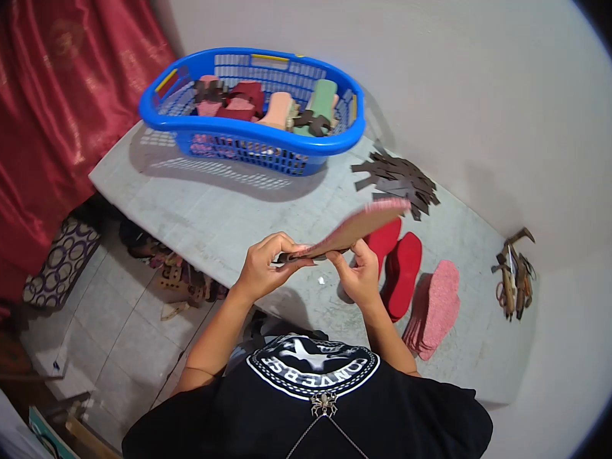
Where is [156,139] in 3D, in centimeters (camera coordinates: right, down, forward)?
(-50.4, -30.7, 64.1)

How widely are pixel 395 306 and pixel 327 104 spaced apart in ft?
1.768

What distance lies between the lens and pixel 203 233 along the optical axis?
0.557 m

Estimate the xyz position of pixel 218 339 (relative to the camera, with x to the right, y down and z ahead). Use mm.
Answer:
(-131, 169, 313)

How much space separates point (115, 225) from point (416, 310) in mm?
1538

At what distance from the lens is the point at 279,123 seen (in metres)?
0.581

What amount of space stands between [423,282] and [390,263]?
0.135m

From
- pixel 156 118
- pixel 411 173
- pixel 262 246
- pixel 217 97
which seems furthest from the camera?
pixel 411 173

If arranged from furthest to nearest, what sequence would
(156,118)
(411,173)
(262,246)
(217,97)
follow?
(411,173) > (217,97) > (156,118) > (262,246)

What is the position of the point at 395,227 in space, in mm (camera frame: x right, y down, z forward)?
(244, -6, 611)

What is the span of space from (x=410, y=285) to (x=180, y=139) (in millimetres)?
795

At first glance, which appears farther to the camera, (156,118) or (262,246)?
(156,118)

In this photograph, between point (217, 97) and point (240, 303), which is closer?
point (240, 303)

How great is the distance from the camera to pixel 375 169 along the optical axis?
0.740 m

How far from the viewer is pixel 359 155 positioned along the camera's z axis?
2.495 feet

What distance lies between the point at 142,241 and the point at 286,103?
966 mm

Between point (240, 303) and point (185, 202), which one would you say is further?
point (185, 202)

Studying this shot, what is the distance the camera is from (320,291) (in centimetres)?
56.7

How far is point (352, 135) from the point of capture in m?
0.502

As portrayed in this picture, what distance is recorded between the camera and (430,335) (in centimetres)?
48.7

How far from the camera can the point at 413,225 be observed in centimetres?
70.3

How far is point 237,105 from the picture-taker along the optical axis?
60.4cm

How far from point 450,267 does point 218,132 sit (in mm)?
713
